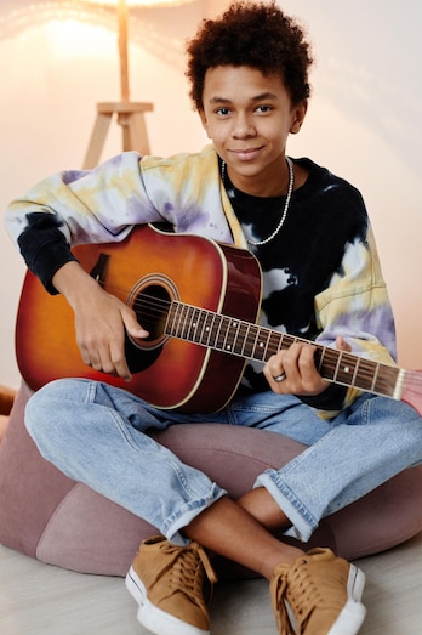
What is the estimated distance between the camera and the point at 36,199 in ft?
5.89

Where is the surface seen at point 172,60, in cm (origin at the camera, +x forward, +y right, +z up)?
(302, -12, 81)

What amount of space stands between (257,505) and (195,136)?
5.88 ft

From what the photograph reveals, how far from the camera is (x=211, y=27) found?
1696mm

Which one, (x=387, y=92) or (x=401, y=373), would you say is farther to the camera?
(x=387, y=92)

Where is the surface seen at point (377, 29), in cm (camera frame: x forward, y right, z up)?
(240, 42, 72)

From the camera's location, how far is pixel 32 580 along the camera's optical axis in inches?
62.9

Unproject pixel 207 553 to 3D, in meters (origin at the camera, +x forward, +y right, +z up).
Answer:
(1.51, 0.00, -0.37)

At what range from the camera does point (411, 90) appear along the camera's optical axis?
2347 mm

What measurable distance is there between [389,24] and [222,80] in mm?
883

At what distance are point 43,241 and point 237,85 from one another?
0.44 m

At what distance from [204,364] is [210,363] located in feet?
0.03

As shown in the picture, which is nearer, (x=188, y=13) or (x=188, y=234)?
(x=188, y=234)

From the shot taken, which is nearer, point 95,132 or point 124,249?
point 124,249

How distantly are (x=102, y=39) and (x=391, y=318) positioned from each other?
5.40 feet

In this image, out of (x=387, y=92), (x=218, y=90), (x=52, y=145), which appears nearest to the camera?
(x=218, y=90)

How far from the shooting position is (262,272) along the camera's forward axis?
1692 mm

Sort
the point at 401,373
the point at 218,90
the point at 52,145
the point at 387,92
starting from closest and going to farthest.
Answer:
the point at 401,373
the point at 218,90
the point at 387,92
the point at 52,145

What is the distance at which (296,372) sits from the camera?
1.41m

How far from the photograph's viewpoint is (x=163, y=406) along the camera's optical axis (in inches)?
65.6

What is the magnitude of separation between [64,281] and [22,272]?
4.06ft

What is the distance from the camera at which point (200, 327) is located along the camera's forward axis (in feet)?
5.18

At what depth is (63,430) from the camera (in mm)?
1535
